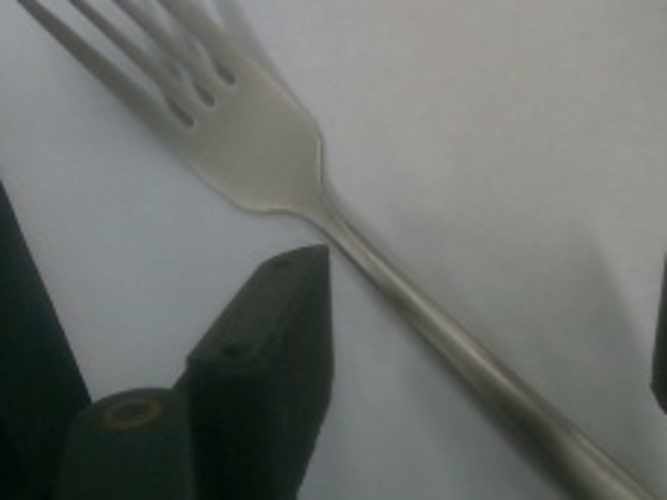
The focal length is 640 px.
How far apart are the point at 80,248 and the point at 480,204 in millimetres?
82

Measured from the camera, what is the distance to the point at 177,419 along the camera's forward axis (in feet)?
0.22

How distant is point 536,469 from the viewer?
0.12 metres

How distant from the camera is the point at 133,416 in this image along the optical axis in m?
0.07

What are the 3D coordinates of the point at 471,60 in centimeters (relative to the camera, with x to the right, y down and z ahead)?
(2.8, -3.8, 12.4)

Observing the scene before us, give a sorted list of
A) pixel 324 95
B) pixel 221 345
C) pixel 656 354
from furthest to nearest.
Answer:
1. pixel 324 95
2. pixel 656 354
3. pixel 221 345

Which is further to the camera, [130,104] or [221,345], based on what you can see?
[130,104]

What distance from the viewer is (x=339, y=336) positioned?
5.05 inches

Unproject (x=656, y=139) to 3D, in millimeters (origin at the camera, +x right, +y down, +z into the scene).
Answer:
(63, -22, 116)

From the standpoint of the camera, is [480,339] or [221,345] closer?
[221,345]

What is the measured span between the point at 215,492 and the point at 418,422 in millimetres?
61

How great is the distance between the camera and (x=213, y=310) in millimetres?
134

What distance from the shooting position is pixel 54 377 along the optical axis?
141mm

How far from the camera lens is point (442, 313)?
0.407 feet

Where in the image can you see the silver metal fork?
(257, 145)

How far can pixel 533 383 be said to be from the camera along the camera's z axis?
0.12 meters

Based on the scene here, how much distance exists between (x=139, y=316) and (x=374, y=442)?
0.05 metres

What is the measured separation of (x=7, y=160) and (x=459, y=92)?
0.09 m
